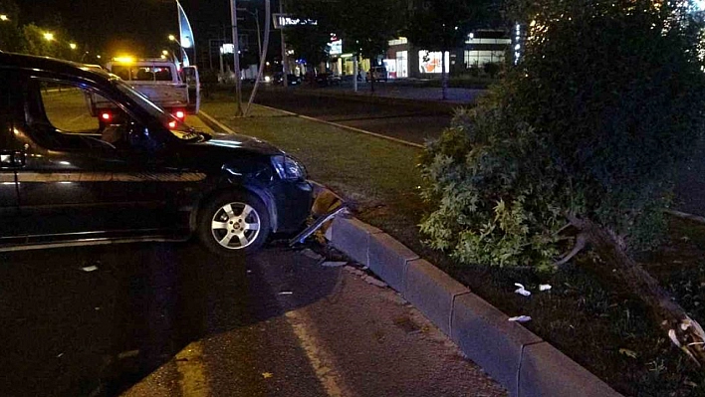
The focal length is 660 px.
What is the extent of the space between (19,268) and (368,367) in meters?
3.70

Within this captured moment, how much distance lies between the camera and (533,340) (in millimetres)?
3809

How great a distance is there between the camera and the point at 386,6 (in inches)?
1459

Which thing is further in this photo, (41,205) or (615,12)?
(41,205)

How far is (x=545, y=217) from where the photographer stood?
5238mm

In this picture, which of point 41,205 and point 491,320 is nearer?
point 491,320

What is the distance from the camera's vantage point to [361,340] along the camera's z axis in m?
4.55

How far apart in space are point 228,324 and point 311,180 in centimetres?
466

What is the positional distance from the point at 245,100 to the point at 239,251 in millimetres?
34126

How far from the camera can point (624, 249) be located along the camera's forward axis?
17.3 ft

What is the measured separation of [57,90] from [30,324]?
3370 mm

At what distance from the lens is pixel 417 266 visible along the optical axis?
5.24 meters

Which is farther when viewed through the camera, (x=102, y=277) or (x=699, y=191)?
(x=699, y=191)

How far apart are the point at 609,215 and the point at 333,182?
4692mm

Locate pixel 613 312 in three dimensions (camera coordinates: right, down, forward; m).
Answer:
(1.74, 0.76, 4.38)

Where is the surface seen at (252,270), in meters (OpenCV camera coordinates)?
(-0.93, 0.67, 6.12)

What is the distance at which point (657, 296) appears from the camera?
4305mm

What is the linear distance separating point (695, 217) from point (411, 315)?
3573 millimetres

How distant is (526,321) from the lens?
13.8ft

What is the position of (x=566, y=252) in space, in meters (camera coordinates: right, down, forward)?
(1.76, 0.44, 5.43)

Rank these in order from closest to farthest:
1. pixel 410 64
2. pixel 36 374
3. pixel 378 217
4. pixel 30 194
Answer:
pixel 36 374 → pixel 30 194 → pixel 378 217 → pixel 410 64

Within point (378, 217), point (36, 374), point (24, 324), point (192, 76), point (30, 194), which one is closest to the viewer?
point (36, 374)

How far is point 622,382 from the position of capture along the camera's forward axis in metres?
3.40
